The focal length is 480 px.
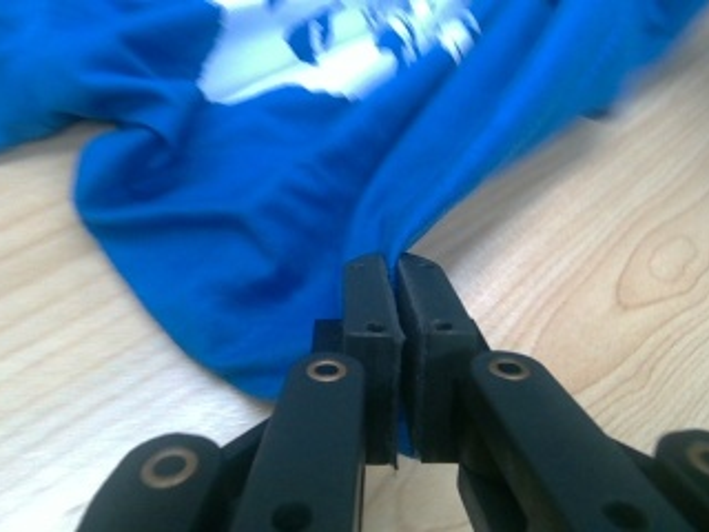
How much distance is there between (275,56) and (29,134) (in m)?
0.087

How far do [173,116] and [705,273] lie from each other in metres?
0.187

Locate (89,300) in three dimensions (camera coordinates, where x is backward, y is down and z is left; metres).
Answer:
(-0.132, 0.010, 0.075)

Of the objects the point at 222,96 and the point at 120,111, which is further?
the point at 222,96

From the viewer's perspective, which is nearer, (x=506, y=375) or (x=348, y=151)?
(x=506, y=375)

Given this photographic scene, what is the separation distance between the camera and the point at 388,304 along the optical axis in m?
0.088

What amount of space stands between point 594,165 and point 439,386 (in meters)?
0.147

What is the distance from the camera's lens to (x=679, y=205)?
18.6 centimetres

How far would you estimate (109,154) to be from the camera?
126 millimetres

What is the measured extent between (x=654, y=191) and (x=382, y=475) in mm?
150

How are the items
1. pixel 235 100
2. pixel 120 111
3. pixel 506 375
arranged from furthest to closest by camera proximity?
pixel 235 100
pixel 120 111
pixel 506 375

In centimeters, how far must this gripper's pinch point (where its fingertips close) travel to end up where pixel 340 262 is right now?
2.7

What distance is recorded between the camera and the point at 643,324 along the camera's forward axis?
15.9 centimetres

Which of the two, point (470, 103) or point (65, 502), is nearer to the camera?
point (65, 502)

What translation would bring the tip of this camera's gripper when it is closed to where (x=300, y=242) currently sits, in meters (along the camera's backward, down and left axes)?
(-0.023, -0.013, 0.021)

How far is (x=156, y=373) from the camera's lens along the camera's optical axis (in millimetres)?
126

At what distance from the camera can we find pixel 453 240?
0.161 metres

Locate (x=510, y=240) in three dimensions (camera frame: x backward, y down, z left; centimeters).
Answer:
(-16.5, -0.9, -5.3)

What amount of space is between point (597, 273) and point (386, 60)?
0.107 m

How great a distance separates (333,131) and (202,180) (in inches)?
1.82

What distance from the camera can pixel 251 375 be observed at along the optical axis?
0.360ft

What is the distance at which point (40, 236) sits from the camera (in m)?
0.138

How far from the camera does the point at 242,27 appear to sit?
0.575 feet

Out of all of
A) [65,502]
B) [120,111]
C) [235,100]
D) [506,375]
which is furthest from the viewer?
[235,100]

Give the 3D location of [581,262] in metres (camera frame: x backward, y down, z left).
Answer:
(-0.166, -0.001, -0.077)

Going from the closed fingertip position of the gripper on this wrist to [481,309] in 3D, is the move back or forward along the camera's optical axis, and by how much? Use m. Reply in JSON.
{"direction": "forward", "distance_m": 0.038}

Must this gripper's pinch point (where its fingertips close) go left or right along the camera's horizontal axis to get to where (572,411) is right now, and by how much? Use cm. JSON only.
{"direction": "right", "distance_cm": 2.2}
